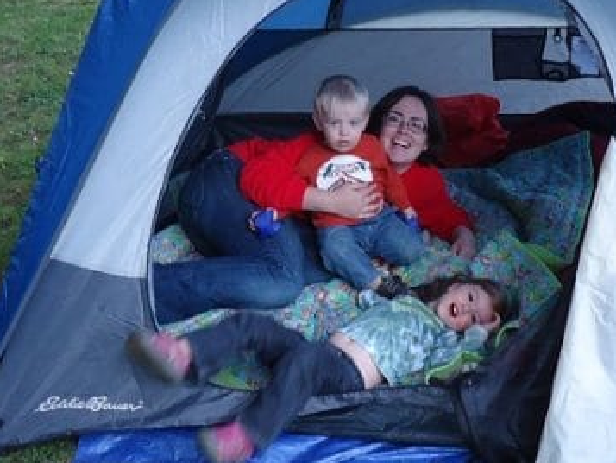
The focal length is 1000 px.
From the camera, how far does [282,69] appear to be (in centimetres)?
440

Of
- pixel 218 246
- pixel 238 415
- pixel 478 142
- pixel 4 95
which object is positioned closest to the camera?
pixel 238 415

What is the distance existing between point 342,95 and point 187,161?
906 millimetres

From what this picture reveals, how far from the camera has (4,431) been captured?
9.39 ft

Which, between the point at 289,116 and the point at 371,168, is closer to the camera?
the point at 371,168

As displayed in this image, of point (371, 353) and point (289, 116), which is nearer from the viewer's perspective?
point (371, 353)

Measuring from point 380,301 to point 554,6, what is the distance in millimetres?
1677

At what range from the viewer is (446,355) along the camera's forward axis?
9.82ft

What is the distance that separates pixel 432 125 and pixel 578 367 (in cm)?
153

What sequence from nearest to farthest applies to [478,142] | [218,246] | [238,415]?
[238,415], [218,246], [478,142]

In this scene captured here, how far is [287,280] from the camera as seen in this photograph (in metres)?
3.39

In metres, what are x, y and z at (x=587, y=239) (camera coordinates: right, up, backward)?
(0.72, -0.02, -2.55)

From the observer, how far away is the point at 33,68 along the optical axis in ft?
20.1

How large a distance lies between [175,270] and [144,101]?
65cm

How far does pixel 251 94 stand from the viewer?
4418mm

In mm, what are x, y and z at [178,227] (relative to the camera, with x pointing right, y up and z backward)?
(-478, 18, -3801)

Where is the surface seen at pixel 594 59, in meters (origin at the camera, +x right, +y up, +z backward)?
(1.26, 0.75, -4.30)

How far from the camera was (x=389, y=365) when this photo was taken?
2.90 meters

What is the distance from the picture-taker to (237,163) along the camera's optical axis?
12.1 feet

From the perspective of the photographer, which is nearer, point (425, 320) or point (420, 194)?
point (425, 320)

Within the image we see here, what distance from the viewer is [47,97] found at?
18.5 feet

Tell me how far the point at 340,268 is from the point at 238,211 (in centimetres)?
41

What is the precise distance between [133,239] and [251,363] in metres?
0.50
